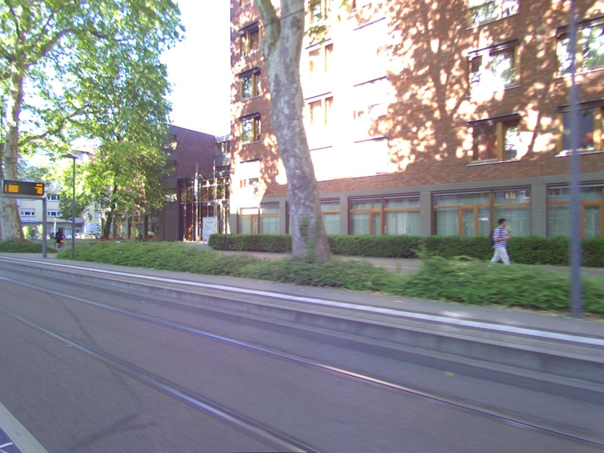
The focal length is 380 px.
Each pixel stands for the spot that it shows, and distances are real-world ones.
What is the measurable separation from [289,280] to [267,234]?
16679 mm

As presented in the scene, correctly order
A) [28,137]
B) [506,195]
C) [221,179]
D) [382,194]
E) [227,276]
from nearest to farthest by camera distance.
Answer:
[227,276] → [506,195] → [382,194] → [28,137] → [221,179]

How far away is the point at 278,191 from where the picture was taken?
24204mm

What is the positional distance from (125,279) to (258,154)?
17411 millimetres

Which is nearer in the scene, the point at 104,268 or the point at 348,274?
the point at 348,274

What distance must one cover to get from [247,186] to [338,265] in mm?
18390

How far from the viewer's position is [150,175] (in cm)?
3691

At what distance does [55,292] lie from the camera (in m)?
9.15

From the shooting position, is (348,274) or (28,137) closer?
(348,274)

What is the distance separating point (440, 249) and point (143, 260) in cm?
1188

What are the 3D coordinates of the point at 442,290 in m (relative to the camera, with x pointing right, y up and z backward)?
(2.44, -1.09, -6.78)

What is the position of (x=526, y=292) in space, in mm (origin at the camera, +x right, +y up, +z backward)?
(3468, -998, -6154)

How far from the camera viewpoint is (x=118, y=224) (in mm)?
41980

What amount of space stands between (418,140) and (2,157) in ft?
89.4

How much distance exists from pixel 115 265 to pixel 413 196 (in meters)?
13.9

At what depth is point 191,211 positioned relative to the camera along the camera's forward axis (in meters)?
42.2

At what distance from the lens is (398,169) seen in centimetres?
1941

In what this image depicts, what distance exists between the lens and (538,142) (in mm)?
15950

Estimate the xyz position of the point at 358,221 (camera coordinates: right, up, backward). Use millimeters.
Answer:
(3131, 255, -21353)

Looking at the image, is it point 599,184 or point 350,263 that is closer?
point 350,263

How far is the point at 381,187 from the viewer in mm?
19976

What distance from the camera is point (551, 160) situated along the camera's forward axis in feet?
51.6

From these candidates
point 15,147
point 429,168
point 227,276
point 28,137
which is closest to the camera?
point 227,276
